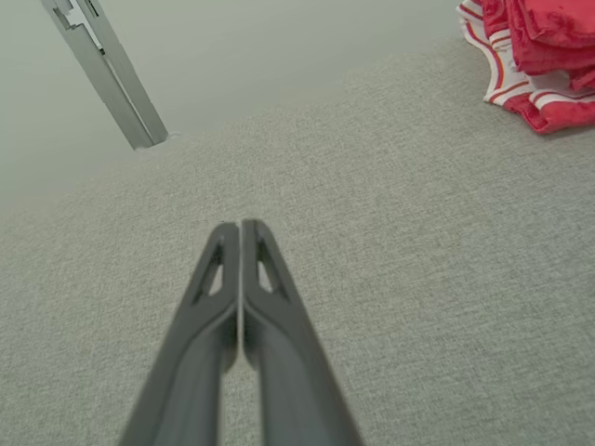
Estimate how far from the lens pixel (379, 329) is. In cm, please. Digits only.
22.0
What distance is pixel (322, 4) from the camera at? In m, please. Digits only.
0.705
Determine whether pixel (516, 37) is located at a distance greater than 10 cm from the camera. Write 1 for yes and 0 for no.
1
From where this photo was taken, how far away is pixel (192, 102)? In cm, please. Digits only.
77.0
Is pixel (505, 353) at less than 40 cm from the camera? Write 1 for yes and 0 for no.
1
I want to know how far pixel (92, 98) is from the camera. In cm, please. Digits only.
73.1
